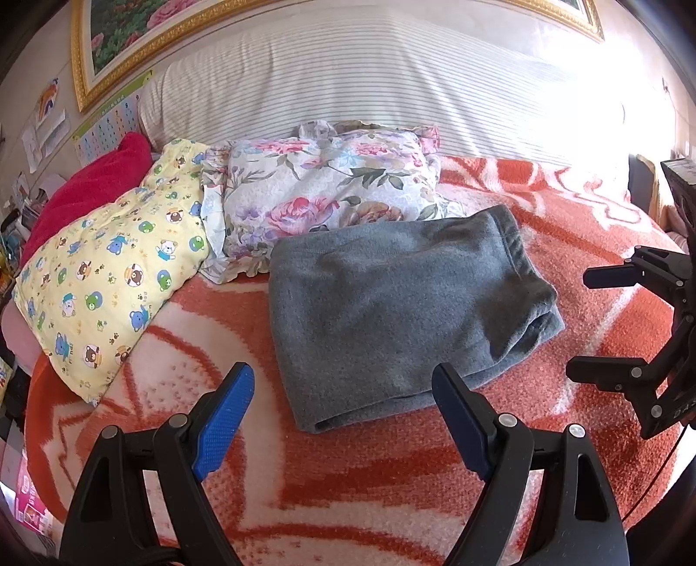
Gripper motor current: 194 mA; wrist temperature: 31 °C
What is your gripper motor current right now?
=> 194 mA
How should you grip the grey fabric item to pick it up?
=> Pinch a folded edge gently.
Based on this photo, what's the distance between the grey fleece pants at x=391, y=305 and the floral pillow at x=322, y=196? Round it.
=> around 23 cm
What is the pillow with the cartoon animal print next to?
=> It is next to the floral pillow.
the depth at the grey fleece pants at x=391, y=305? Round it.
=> around 25 cm
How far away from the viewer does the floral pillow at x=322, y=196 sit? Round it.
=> around 39 cm
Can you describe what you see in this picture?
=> A folded grey cloth item lies on a patterned orange-and-white blanket on a bed, with colorful pillows behind it and black gripper jaws in the foreground.
